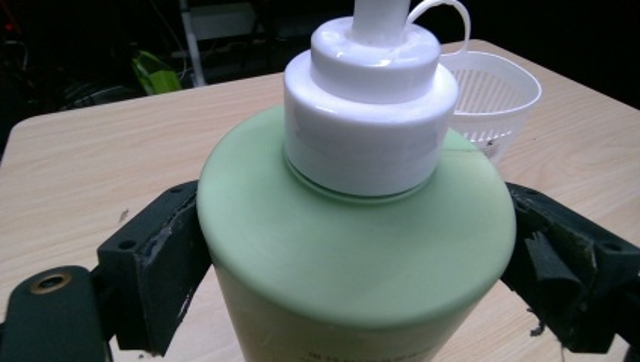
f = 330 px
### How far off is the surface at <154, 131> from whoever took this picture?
approximately 0.398 meters

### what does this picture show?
a light green bottle with a white cap sits between two dark gripper fingers over a wooden table, with a white plastic basket behind it.

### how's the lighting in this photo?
the table and the things on it are well lit, but the background is very dark.

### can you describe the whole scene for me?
a pale green bottle with a white top is up close in the middle, with a dark gripper finger on each side of it. behind it, a white slotted plastic basket sits on a light wood-look table. past the table it's mostly dark, with something bright green and a pale pole-like thing at the upper left.

